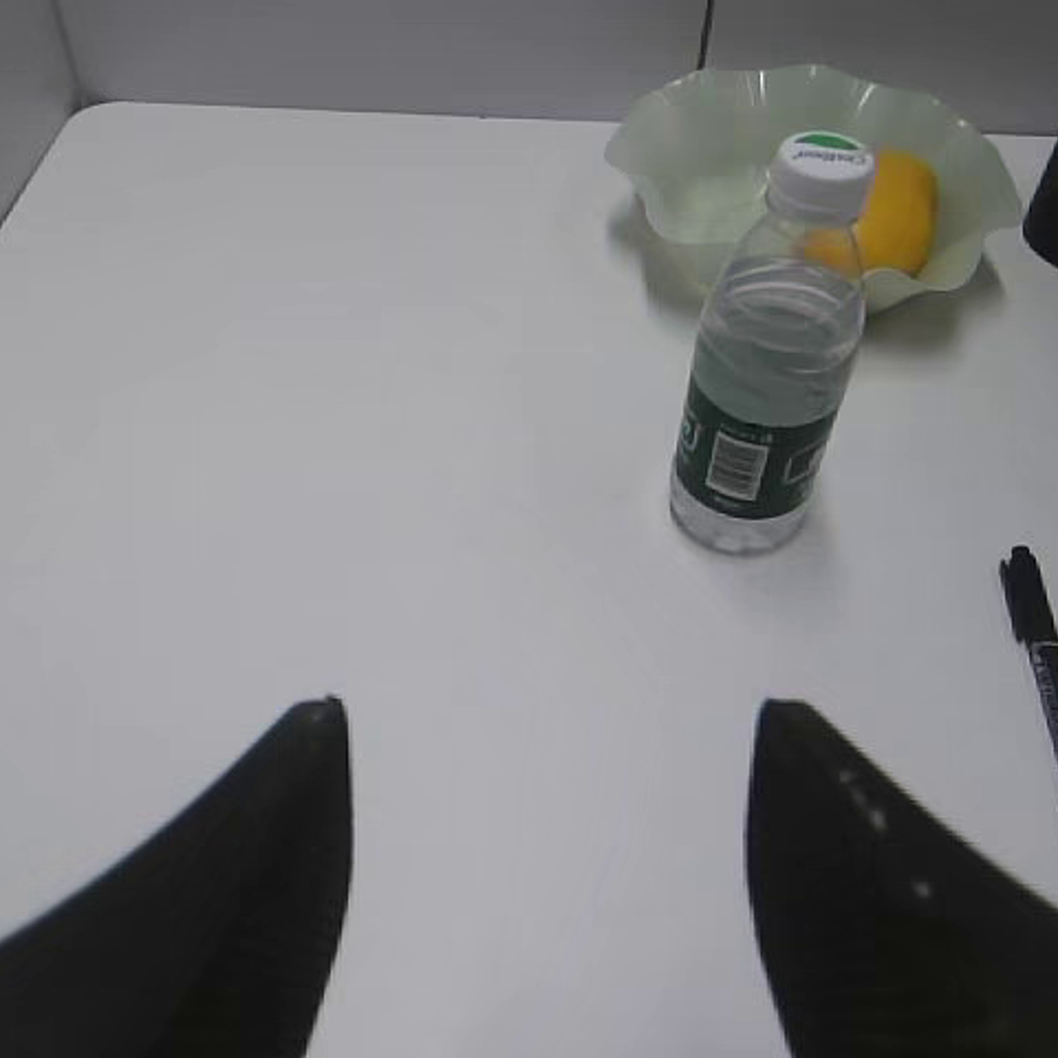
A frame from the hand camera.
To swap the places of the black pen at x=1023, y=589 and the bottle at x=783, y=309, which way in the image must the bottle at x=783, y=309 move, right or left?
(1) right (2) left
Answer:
(1) right
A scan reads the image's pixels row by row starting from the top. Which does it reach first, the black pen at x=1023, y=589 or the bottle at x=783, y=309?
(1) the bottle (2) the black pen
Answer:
(1) the bottle
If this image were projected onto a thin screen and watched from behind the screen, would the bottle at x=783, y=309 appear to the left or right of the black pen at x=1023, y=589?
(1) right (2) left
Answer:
(1) right
